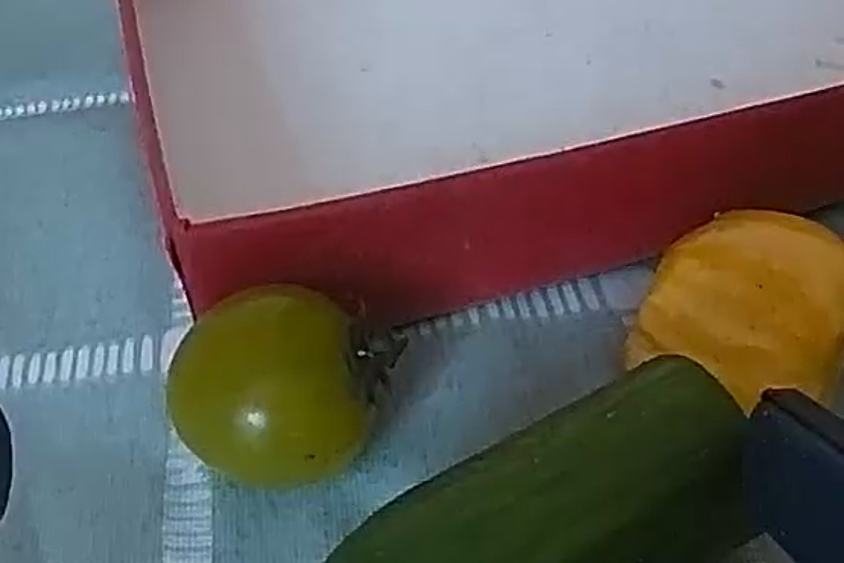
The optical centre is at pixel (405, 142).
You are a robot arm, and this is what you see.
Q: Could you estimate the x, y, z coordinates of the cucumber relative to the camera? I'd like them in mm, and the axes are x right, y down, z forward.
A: (20, 57, 143)
